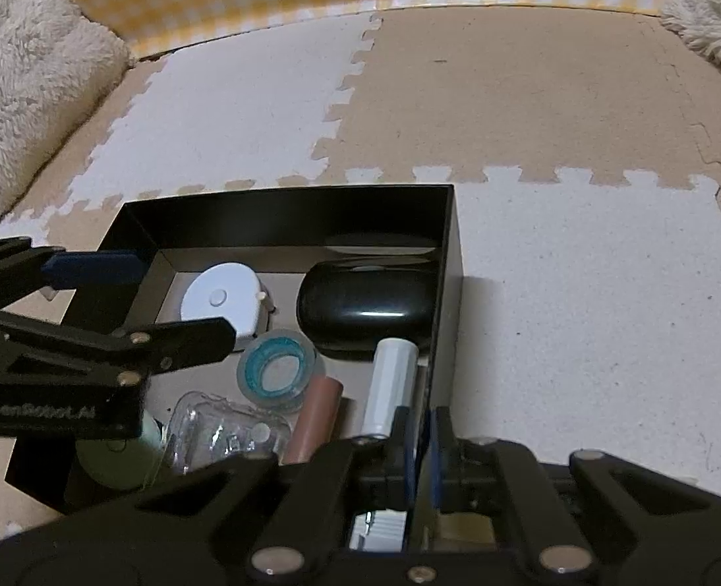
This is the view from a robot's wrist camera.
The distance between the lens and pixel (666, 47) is 0.363m.
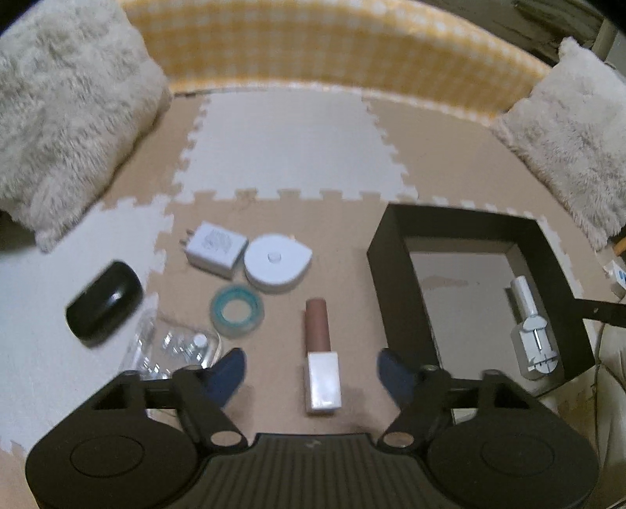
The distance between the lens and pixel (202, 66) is 0.382m.
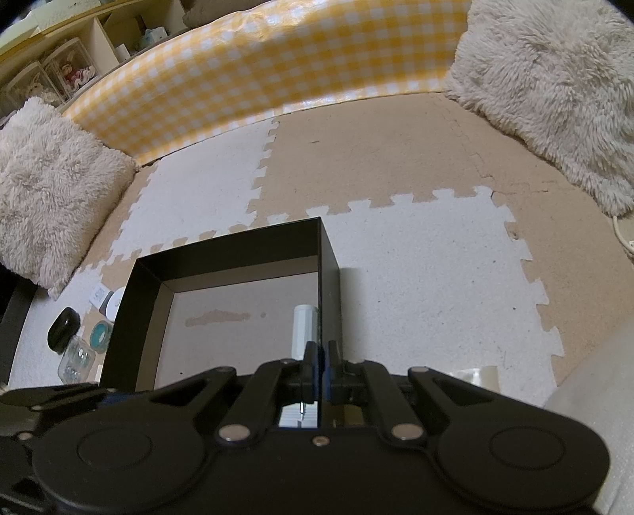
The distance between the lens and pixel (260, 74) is 0.414m.
